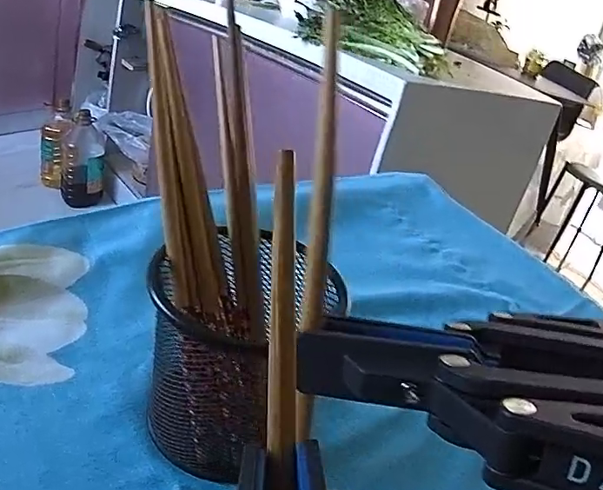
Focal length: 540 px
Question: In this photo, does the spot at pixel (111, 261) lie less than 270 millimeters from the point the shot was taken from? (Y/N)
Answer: N

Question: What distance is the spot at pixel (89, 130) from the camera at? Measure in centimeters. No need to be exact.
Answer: The spot at pixel (89, 130) sits about 173 centimeters away.

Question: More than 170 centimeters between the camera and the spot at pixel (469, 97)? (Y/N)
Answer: N

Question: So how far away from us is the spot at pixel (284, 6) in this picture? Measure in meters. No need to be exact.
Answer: Roughly 1.15 meters.

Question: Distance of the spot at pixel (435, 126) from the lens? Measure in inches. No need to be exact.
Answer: Close to 35 inches.

